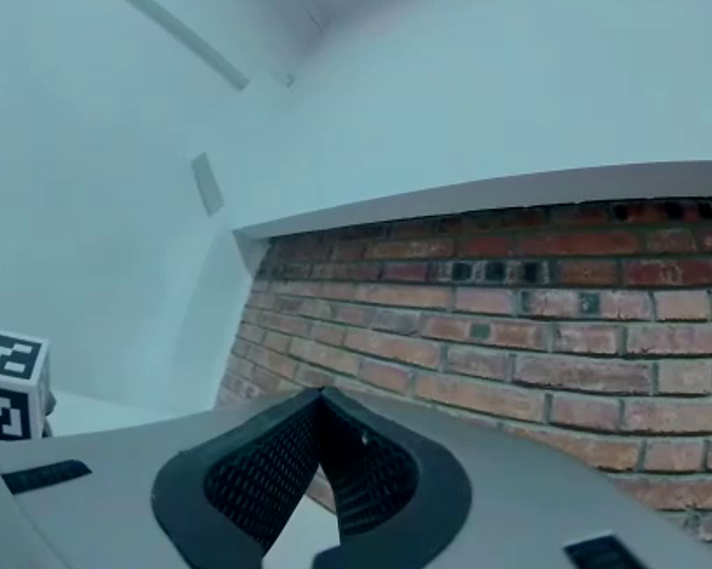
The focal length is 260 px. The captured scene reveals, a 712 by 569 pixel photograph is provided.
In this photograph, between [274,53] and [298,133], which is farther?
[274,53]

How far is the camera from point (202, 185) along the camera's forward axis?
857 millimetres

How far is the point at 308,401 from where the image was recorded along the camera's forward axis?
0.322 feet

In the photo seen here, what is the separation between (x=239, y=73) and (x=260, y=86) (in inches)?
4.55

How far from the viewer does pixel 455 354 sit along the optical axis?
19.09 inches

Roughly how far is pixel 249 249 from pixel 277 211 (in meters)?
0.264

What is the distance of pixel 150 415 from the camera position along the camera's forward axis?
0.619 metres

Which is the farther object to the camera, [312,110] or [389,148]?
[312,110]

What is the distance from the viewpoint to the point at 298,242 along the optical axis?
872mm

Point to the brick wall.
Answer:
(587,326)

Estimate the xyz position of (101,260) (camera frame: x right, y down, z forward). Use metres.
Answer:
(-0.799, -0.063, 0.601)

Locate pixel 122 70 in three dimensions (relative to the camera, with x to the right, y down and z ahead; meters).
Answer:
(-0.857, -0.813, 0.564)

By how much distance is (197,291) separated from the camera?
0.786m

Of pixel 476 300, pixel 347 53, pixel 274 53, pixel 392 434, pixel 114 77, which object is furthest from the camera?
pixel 274 53

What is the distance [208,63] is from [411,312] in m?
1.338

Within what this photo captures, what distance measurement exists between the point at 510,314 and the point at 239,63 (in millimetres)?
1418

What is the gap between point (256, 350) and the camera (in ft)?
2.605

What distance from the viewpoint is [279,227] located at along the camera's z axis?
0.783 meters
